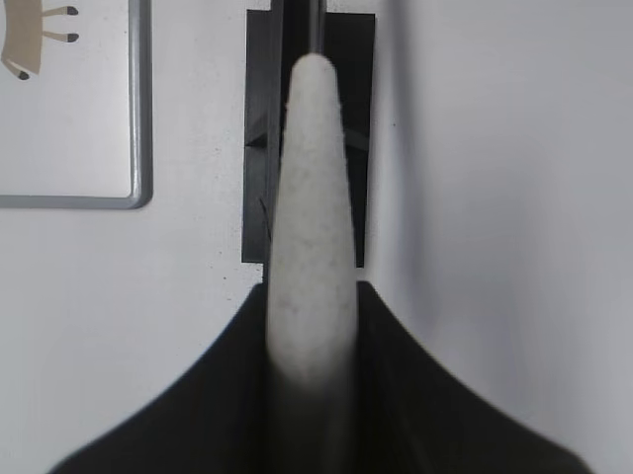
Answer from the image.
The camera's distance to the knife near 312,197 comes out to 0.099 m.
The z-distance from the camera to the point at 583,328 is 0.319 m.
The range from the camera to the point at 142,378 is 0.328 m.
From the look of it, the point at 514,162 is 0.309 m from the camera.
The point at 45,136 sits 0.308 m from the camera.
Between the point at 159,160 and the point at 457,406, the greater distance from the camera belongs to the point at 159,160.
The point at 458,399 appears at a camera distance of 0.071 m.
